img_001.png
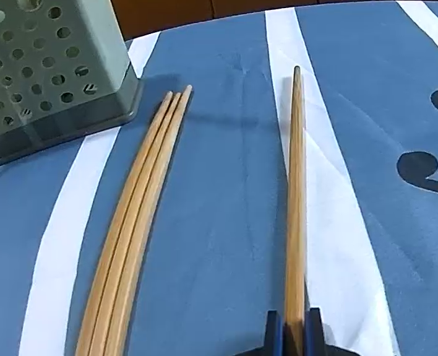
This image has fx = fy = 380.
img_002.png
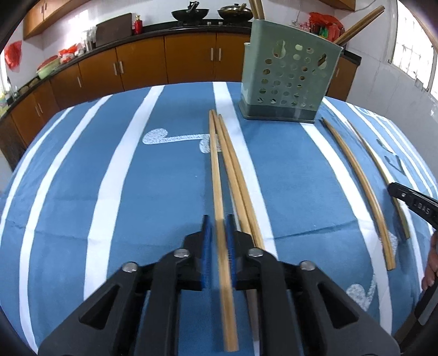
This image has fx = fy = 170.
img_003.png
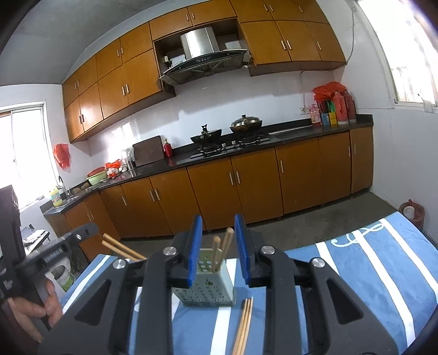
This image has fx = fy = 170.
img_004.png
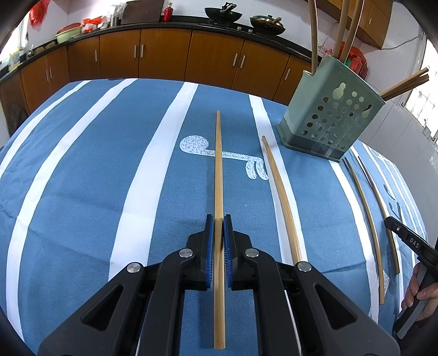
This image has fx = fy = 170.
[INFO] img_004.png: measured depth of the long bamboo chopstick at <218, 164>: 0.17 m.
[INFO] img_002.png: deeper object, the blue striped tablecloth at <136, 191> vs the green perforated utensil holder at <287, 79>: The green perforated utensil holder.
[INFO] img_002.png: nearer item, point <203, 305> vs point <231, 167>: Point <203, 305>.
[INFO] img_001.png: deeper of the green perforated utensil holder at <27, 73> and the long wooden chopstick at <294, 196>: The green perforated utensil holder.
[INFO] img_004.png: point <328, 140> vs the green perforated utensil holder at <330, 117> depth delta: 0.03 m.
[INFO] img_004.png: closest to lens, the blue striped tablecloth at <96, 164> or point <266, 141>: The blue striped tablecloth at <96, 164>.
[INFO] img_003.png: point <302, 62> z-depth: 1.25 m.
